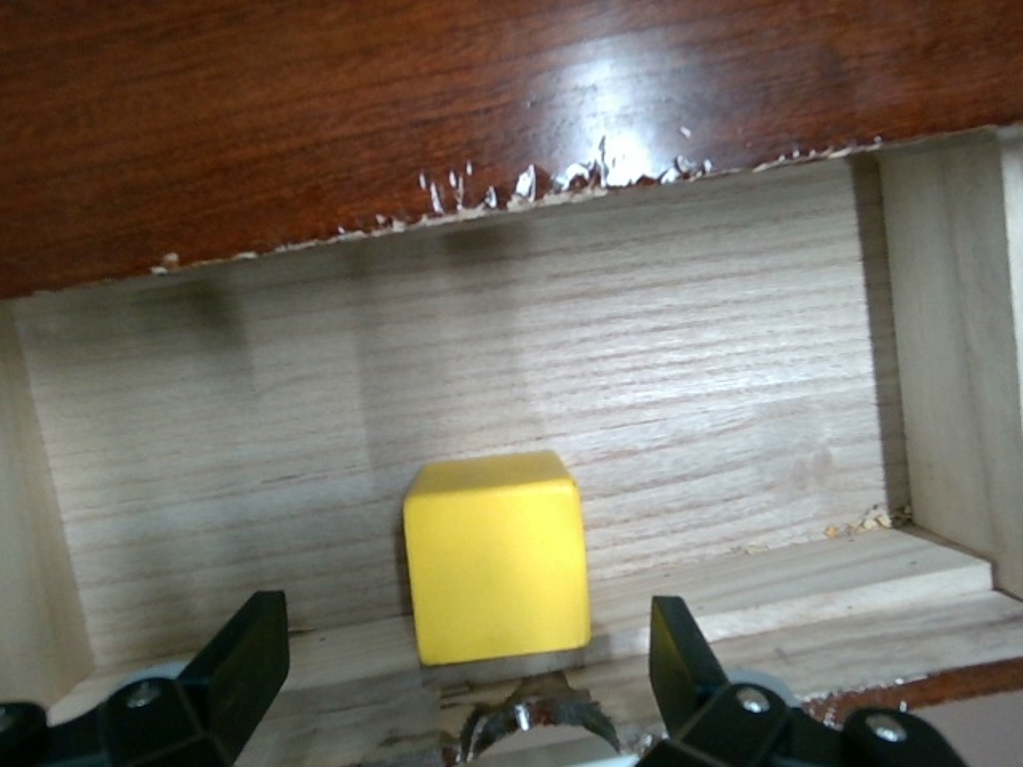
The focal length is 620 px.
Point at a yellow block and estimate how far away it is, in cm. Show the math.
Pixel: (496, 544)
Edges: (410, 566), (583, 547)
Apparent size = √((583 - 410)² + (566 - 547)²) = 174 px
True size ≈ 5.0 cm
Depth = focal length · true size / apparent size = 620 · 5.0 / 174 = 17.8 cm
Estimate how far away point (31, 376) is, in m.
0.214
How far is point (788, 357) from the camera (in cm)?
22.7
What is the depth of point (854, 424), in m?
0.230
